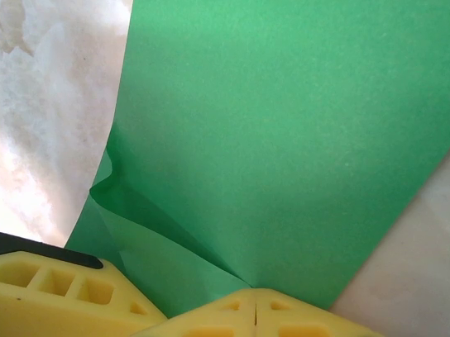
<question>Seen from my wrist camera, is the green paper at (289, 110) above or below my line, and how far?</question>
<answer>5.5 centimeters up</answer>
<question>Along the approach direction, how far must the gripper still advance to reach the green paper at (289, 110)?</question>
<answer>0.5 centimeters</answer>
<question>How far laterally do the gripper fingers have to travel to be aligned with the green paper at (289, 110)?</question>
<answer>0.7 centimeters right</answer>
